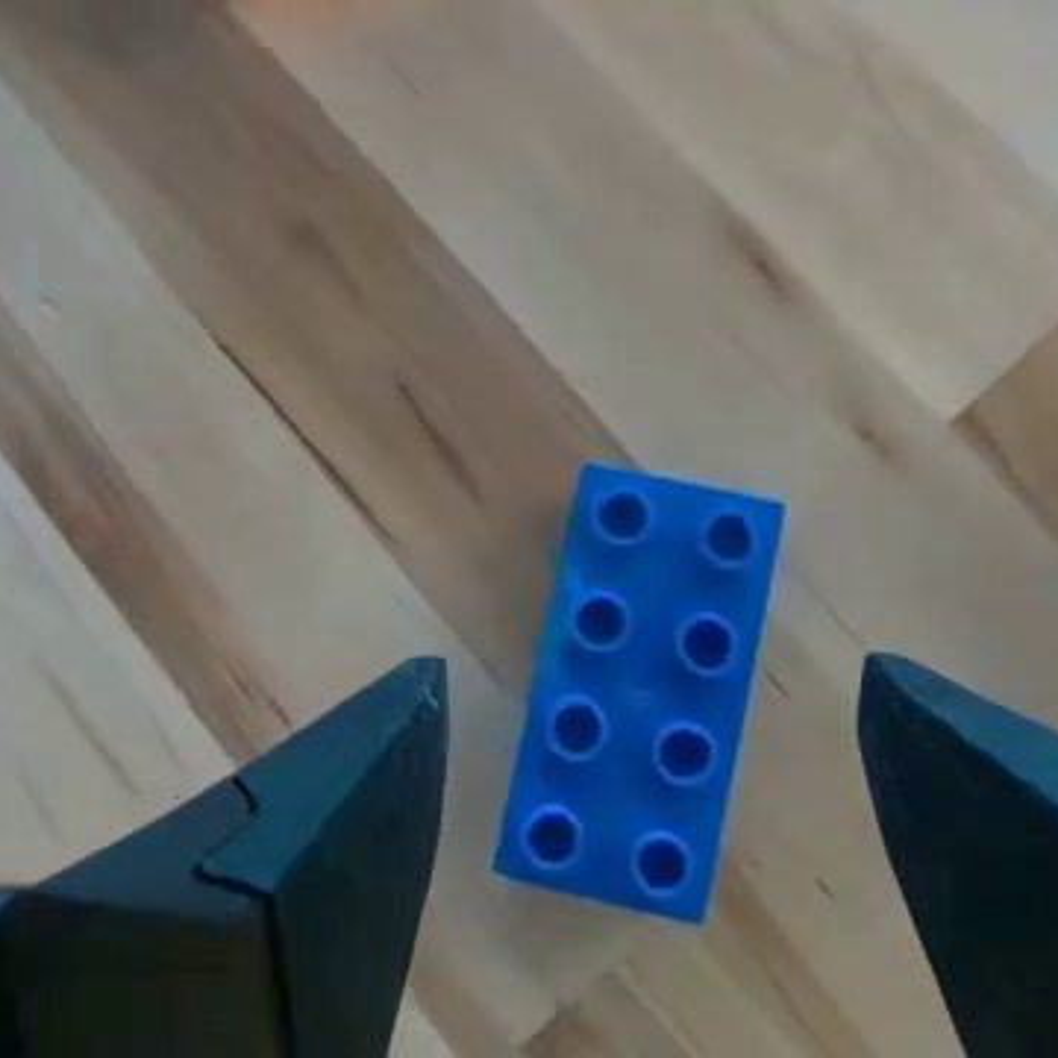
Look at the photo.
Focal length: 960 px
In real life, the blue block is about 63 millimetres long.
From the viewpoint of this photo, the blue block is 142 millimetres away.
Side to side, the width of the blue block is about 33 millimetres.
